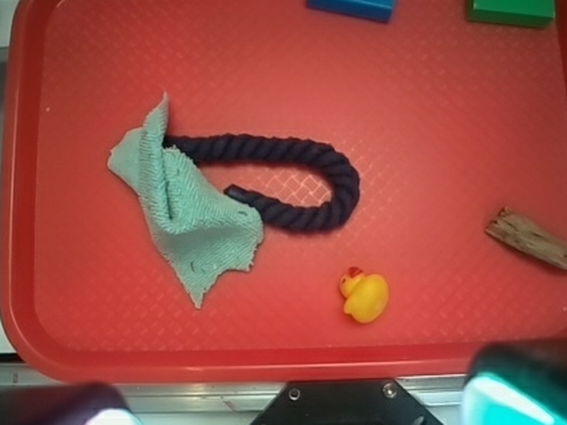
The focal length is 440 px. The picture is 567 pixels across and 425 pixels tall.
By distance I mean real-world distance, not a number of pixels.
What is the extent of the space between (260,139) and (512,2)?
20.3cm

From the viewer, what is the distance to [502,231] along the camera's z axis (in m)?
0.28

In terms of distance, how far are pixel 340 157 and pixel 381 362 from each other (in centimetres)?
13.5

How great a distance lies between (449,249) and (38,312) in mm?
286

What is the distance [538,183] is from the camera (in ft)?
0.97

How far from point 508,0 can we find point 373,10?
0.314ft

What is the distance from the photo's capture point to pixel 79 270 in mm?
303

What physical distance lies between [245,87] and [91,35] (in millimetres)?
121

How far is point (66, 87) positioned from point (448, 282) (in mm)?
302

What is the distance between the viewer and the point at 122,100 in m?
0.32

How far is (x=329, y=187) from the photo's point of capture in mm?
297

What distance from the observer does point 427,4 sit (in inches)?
12.63

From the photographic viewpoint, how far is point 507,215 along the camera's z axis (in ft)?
0.92

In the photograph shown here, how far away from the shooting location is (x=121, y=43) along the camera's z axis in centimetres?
32.7

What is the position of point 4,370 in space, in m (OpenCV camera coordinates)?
(-0.198, 0.110, 0.300)

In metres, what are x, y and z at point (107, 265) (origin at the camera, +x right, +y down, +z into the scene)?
(-0.120, 0.036, 0.303)

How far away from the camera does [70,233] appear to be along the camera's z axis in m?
0.31

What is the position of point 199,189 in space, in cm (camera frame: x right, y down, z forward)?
(-5.0, -1.4, 27.1)
